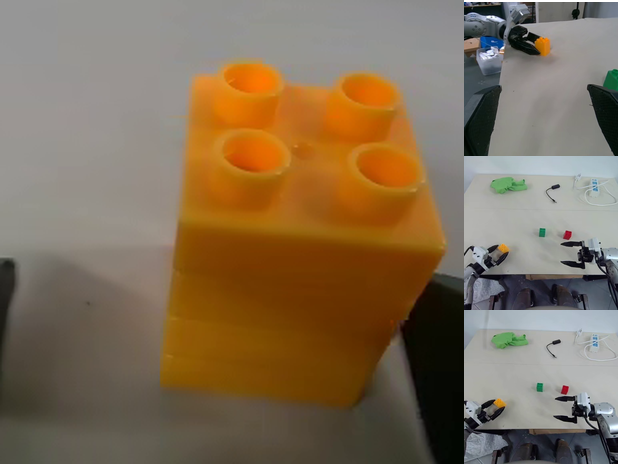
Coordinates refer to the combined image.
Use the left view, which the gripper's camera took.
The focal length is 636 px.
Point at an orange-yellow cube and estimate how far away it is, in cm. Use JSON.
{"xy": [304, 243], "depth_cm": 7.4}
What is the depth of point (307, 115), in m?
0.091
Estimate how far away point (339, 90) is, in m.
0.087
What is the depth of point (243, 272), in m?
0.079
